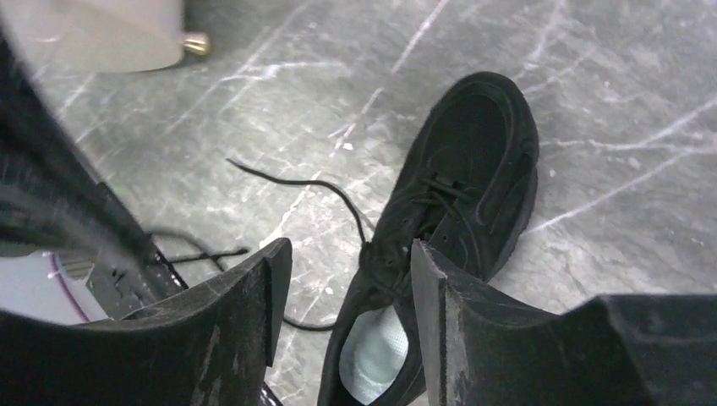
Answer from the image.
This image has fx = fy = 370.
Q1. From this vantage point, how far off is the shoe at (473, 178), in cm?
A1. 24.3 centimetres

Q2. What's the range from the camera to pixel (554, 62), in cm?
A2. 28.4 centimetres

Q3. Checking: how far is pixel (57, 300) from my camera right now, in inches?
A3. 20.7 inches

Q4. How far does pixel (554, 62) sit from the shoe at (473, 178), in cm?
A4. 12.7 centimetres

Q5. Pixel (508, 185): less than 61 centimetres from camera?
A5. Yes

